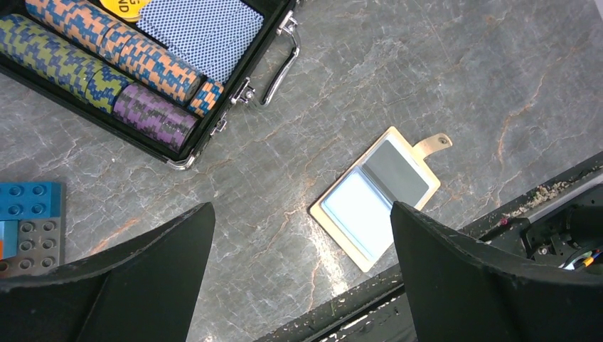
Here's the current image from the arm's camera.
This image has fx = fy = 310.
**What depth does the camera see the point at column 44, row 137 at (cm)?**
about 29.3 centimeters

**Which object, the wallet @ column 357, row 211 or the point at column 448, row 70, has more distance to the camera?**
the point at column 448, row 70

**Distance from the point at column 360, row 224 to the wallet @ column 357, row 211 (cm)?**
about 1.6 centimeters

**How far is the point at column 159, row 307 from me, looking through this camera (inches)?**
about 3.6 inches

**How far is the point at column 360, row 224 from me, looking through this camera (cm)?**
about 36.5 centimeters

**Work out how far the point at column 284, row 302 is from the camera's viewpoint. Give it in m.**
about 0.339 meters

